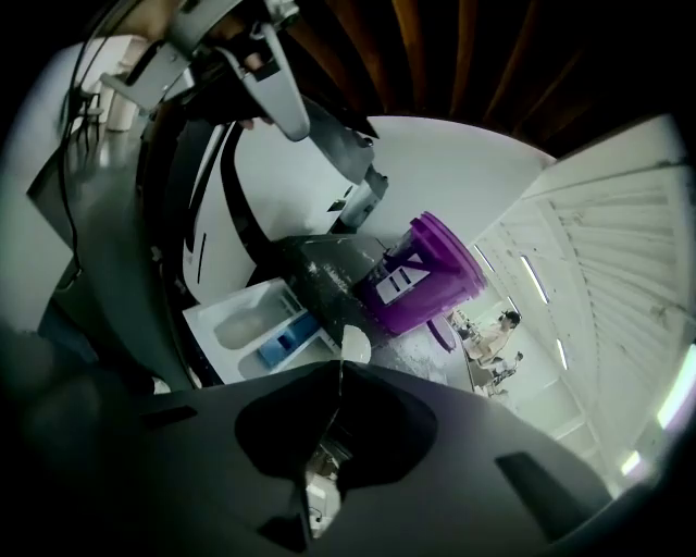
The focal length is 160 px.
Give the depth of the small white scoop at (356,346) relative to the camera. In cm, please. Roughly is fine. 13 centimetres.
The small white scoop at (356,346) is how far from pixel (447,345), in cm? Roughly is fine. 40 centimetres.
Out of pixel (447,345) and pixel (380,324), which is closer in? Pixel (380,324).
